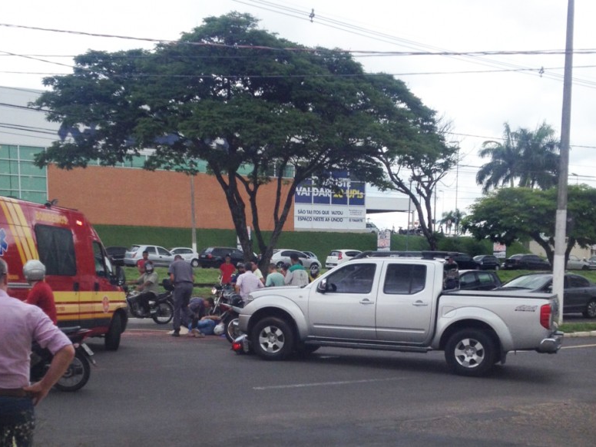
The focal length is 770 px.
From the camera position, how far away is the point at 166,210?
58.7m

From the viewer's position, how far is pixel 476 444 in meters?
7.64

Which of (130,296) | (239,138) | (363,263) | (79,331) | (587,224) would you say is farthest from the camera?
(587,224)

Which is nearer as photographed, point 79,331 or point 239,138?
point 79,331

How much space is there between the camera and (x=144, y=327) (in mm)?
18654

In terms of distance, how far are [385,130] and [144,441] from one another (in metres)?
19.5

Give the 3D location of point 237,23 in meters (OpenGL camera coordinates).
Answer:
(-1.96, 6.52, -25.15)

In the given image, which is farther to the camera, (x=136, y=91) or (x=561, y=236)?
(x=136, y=91)

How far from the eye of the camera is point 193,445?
23.9 ft

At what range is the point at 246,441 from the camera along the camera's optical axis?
749 centimetres

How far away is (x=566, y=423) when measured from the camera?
8751 millimetres

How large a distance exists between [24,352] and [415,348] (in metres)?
8.83

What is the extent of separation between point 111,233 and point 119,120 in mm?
30795

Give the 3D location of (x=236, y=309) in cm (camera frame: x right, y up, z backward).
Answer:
(-121, -171, -1527)

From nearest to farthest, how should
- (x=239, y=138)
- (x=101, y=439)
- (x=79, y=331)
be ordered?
(x=101, y=439) < (x=79, y=331) < (x=239, y=138)

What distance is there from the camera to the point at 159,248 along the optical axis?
48874mm

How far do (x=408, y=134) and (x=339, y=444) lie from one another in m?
20.2

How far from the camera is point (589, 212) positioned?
4171 centimetres

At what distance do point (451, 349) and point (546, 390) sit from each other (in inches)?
63.0

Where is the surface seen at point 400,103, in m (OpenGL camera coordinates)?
(3.90, 4.57, -29.50)

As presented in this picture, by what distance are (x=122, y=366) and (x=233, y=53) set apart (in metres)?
15.1

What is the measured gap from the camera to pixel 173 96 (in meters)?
24.5

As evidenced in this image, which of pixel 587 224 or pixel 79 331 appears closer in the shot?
pixel 79 331
